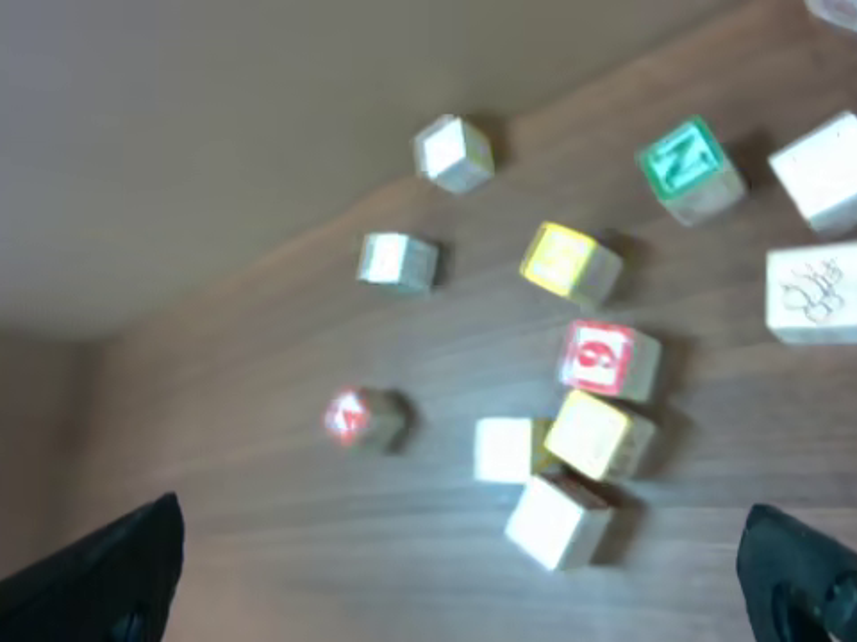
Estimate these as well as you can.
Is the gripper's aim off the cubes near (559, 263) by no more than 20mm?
No

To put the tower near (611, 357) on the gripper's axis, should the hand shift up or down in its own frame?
down

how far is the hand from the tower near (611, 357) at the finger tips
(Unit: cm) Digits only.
16.9

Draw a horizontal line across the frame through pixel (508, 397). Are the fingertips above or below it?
Below

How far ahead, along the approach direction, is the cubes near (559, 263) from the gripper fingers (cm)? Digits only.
19.2

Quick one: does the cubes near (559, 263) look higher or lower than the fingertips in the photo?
Higher

